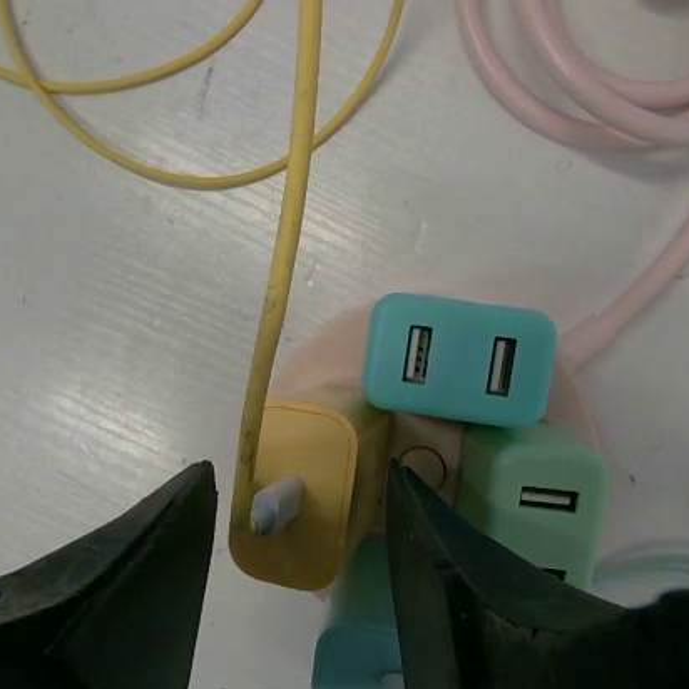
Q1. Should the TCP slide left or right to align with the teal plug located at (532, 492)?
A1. right

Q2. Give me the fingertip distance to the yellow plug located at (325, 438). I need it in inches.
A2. 0.5 inches

